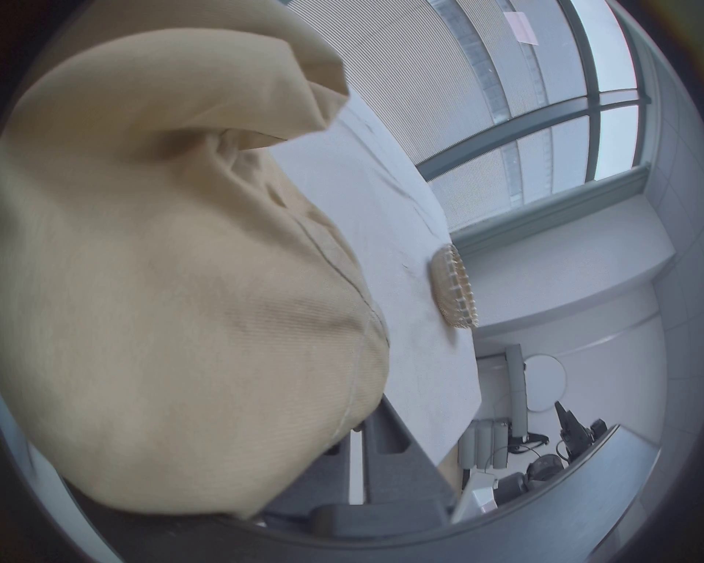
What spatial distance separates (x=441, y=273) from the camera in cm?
46.5

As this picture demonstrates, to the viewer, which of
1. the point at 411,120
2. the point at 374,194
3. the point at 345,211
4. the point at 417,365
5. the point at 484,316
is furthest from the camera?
the point at 484,316

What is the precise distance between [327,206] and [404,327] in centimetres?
23.5

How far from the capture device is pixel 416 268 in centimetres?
43.8

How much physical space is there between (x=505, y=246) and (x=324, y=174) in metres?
2.062

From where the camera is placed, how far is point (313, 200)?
0.232 m

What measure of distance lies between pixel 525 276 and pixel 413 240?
5.612 feet

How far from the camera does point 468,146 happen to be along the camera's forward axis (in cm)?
99.5

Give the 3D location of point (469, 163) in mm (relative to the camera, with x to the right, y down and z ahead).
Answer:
(829, -835, 1067)

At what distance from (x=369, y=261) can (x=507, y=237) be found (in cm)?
193.8

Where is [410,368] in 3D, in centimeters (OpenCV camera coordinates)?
(10.1, 14.8, 30.0)

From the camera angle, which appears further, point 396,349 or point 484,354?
point 484,354

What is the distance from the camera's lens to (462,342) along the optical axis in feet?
2.064

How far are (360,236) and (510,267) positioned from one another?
6.338ft

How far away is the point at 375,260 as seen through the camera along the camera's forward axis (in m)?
0.307

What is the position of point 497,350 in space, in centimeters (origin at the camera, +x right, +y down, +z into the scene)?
(174.0, 81.6, 184.6)

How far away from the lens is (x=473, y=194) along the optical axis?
1285 millimetres

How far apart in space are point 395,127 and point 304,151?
45.47 inches

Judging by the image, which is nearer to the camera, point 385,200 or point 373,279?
point 373,279

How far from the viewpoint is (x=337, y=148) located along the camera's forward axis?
0.320 meters

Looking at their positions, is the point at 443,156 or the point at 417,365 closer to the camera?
the point at 417,365

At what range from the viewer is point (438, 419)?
335 millimetres

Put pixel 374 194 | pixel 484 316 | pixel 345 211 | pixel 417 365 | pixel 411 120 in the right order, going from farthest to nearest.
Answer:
pixel 484 316 > pixel 411 120 > pixel 374 194 > pixel 417 365 > pixel 345 211
